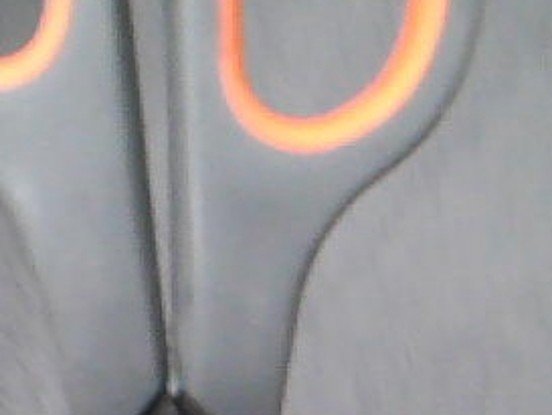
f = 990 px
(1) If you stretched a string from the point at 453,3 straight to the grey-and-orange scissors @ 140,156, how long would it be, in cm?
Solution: 3.6
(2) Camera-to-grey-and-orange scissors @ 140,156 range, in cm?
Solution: 10.4
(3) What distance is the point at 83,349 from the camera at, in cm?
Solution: 10.4
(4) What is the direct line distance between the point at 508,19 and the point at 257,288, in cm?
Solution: 40.2
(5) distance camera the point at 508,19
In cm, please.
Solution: 48.2
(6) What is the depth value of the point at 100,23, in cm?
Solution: 10.0
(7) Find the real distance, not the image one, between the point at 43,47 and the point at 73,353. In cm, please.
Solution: 3.2
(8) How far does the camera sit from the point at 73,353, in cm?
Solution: 10.4
